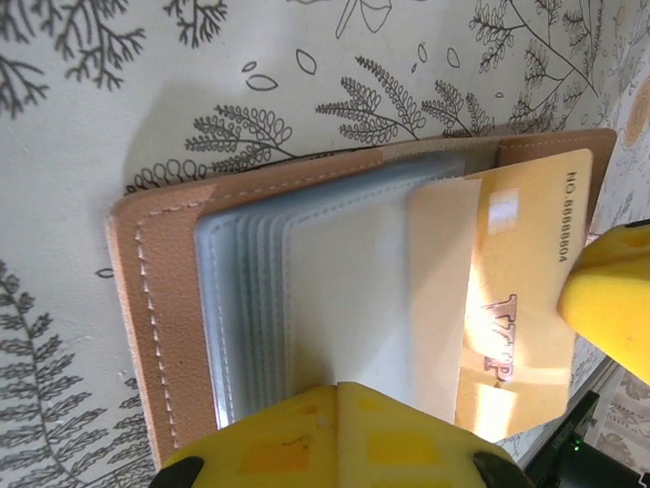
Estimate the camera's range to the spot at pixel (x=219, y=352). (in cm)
7.5 cm
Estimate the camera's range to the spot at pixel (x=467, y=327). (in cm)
12.1 cm
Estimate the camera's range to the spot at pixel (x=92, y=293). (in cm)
6.5 cm
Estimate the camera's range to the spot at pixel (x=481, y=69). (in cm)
11.8 cm
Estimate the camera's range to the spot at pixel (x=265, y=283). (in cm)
7.5 cm
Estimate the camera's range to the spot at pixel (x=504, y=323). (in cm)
12.2 cm
